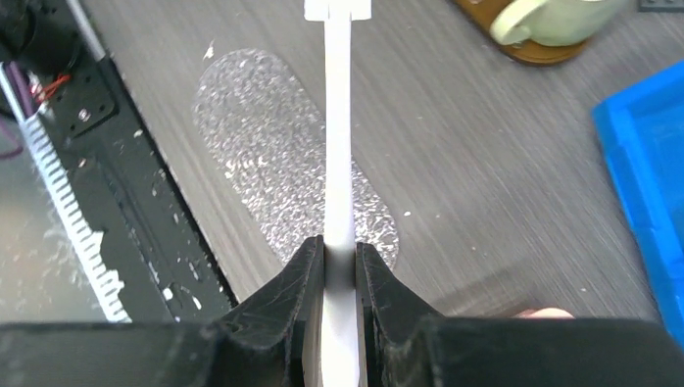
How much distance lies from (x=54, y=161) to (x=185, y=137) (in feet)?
0.52

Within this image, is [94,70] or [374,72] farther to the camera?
[94,70]

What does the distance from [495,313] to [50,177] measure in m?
0.49

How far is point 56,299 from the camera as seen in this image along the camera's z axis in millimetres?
457

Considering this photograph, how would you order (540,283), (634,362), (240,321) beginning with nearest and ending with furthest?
(634,362) → (240,321) → (540,283)

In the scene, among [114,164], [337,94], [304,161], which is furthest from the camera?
[114,164]

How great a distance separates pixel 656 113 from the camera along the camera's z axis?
15.10 inches

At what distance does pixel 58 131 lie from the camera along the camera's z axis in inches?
18.93

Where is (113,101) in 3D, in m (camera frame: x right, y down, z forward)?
(-0.252, -0.102, 0.469)

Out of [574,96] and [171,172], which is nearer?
[574,96]

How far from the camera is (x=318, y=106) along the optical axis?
1.437 feet

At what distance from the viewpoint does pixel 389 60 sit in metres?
0.43

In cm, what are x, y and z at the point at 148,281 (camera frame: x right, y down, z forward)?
(-20.2, 9.2, 44.1)

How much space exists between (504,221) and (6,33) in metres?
0.49

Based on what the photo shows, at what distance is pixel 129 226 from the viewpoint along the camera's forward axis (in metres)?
0.45

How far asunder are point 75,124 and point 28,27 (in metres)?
0.10

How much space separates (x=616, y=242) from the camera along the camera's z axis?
379 mm

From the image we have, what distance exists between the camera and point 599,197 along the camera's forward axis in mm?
386

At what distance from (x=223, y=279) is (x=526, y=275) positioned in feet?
0.98

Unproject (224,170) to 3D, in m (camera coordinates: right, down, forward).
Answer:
(-0.123, -0.023, 0.446)

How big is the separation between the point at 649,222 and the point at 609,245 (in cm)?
5.4

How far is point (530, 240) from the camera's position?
39.1 cm

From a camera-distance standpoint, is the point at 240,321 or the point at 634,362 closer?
the point at 634,362
